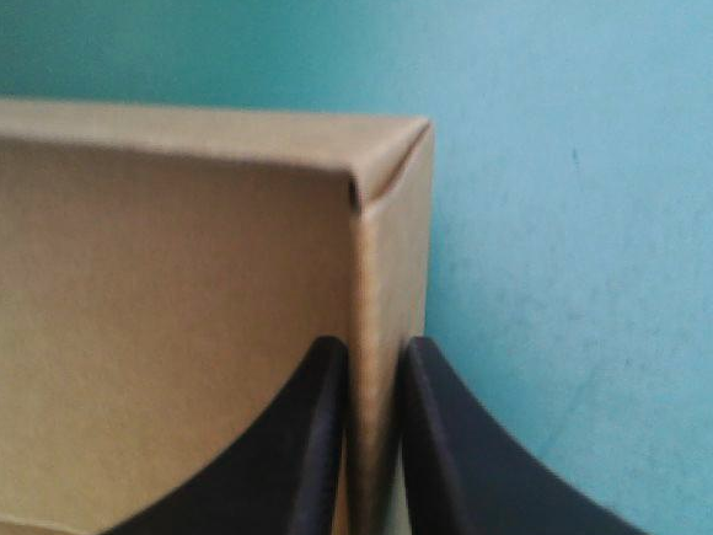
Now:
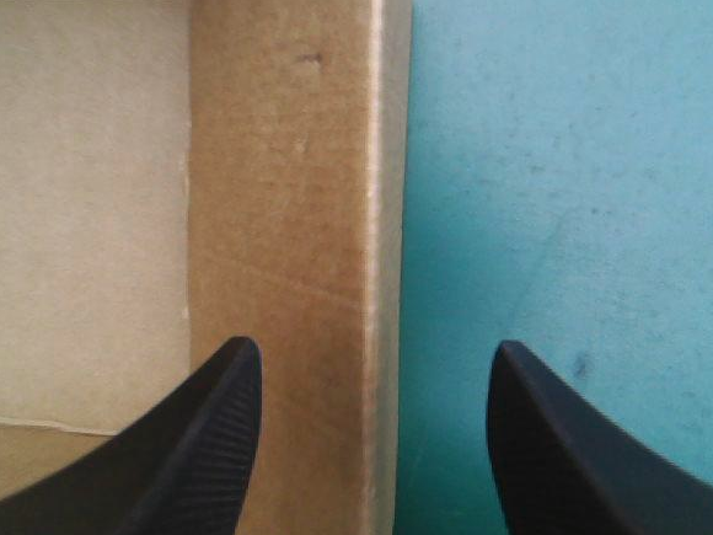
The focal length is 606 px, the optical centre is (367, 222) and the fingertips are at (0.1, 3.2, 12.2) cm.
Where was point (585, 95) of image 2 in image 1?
[622, 255]
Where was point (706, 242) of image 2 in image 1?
out of view
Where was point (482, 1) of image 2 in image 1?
[530, 165]
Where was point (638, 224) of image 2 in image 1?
[670, 381]
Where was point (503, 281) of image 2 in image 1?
[536, 420]
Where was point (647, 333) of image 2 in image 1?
[677, 492]
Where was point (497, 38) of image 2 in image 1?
[541, 198]
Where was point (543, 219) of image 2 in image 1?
[578, 365]
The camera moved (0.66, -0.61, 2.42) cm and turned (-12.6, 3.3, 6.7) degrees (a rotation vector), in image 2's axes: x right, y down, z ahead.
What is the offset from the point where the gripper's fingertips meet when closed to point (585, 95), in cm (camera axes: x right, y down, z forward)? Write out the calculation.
Match in image 1: (622, 255)
Lens distortion: small
Without the rotation = (622, 255) rotated by (12.6, -3.3, -6.7) degrees = (580, 94)
Disparity in x = 580 - 585 = -5 px, too small to triangulate
Estimated depth ≈ 22.3 cm
Right of the camera = (x - centre x) · depth / focal length = (585 - 367) · 22.3 / 606 = 8.0 cm
Down from the camera = (y - centre y) · depth / focal length = (95 - 222) · 22.3 / 606 = -4.7 cm
Offset = (right, down, depth) - fingertips = (8.0, -4.7, 22.3) - (0.1, 3.2, 12.2) = (7.9, -7.9, 10.1) cm
Would the fingertips close on that exact spot? no
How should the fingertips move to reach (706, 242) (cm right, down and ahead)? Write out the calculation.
Match in image 1: out of view, so can't triangulate
Estimated depth ≈ 22.1 cm
Right of the camera ≈ 12.2 cm
Down from the camera ≈ 0.7 cm
Offset = (right, down, depth) - fingertips = (12.2, 0.7, 22.1) - (0.1, 3.2, 12.2) = (12.1, -2.5, 9.9) cm
Would the fingertips close on that exact spot? no
